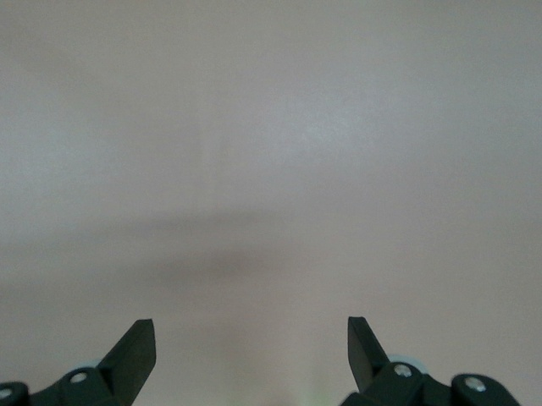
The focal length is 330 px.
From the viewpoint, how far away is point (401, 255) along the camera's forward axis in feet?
2.137

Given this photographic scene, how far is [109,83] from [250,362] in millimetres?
624

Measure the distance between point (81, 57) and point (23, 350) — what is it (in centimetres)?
61.5

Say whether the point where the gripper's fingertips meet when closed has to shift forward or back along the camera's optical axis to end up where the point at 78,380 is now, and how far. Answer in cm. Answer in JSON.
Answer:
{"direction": "back", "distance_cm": 5.4}

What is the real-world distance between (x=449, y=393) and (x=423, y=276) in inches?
24.21

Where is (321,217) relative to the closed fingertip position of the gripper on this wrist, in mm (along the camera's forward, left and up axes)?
(480, -105, 33)

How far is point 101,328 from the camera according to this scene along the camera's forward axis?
2.220 ft

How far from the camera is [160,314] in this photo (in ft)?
2.208

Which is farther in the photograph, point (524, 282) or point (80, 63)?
point (524, 282)

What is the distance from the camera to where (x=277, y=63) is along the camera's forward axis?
609mm

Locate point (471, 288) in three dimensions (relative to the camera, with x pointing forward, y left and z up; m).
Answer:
(0.658, -0.401, -0.170)

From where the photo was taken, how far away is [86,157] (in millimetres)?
633

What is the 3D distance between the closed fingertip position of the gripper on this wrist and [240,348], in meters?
0.574

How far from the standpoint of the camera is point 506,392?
9.6 centimetres

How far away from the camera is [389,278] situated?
0.657m

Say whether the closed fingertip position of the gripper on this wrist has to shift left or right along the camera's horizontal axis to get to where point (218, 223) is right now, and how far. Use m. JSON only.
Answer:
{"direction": "left", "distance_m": 0.098}

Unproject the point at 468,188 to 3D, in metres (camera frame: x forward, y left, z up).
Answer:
(0.633, -0.381, 0.031)

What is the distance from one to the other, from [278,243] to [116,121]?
39.0 centimetres

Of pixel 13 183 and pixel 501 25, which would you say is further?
pixel 13 183

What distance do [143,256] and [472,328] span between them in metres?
0.687

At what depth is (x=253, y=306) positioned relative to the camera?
0.668m

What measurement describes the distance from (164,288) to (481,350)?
66.7cm

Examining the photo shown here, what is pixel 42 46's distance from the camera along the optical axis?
0.611 m

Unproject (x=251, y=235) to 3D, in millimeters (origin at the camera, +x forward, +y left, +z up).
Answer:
(648, 42, -62)
